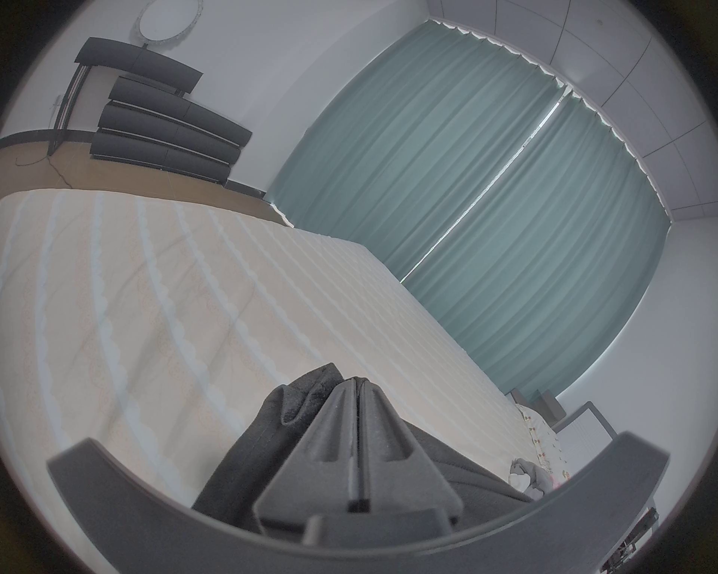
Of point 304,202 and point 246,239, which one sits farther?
point 304,202

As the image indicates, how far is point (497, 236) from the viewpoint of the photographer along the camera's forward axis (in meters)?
1.13

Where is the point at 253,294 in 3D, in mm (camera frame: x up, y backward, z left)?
(-11, -278, 164)

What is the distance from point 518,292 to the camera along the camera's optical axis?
3.662 feet

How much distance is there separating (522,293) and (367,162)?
5.091 ft

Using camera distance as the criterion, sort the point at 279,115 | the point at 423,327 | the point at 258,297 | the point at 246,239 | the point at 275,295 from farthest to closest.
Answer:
the point at 279,115, the point at 423,327, the point at 246,239, the point at 275,295, the point at 258,297

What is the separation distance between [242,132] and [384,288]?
168.8 centimetres

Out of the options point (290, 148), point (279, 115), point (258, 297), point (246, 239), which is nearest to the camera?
point (258, 297)

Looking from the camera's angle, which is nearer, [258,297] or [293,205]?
[258,297]

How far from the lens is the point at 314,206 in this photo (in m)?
1.68

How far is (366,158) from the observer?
4.667ft

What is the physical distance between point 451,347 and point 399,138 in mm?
1541

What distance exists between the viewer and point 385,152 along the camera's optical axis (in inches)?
53.26

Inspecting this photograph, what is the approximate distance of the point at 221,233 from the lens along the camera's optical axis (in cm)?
32.3

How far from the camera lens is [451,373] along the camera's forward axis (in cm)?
59.2

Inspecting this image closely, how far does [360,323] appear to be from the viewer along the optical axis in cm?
44.2

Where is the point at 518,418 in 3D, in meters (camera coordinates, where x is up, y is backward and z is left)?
(-0.742, -0.756, -0.899)

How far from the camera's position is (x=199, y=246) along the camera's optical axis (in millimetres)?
259

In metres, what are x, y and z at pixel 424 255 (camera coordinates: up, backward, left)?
(0.227, -1.349, -0.474)

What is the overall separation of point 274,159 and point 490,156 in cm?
185.5

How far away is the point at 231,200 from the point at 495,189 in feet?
6.62

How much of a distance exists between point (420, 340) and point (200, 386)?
0.61 m
